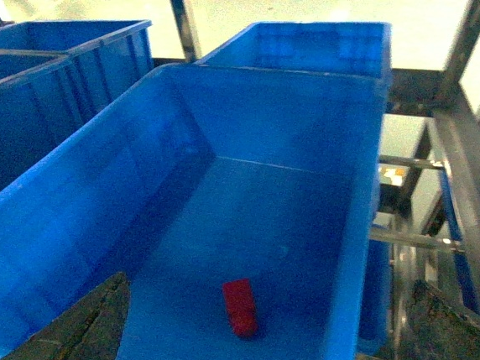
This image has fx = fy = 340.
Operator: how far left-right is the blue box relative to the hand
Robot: Left by 203 millimetres.
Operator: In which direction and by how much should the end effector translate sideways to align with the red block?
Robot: Left by 9 millimetres.
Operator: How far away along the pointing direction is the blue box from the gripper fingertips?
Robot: Approx. 254 millimetres.
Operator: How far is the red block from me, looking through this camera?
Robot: Approx. 357 millimetres.
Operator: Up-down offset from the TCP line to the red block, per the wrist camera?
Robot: Down by 197 millimetres.
